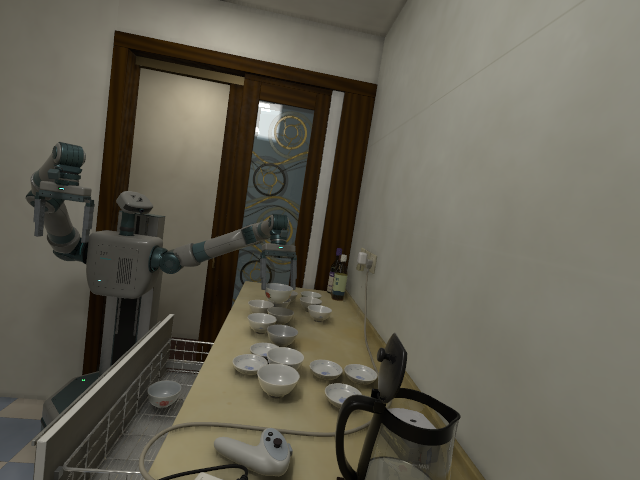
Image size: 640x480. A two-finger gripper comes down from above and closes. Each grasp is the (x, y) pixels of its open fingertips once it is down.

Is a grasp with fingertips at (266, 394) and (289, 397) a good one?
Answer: No

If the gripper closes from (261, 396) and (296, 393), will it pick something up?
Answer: Yes

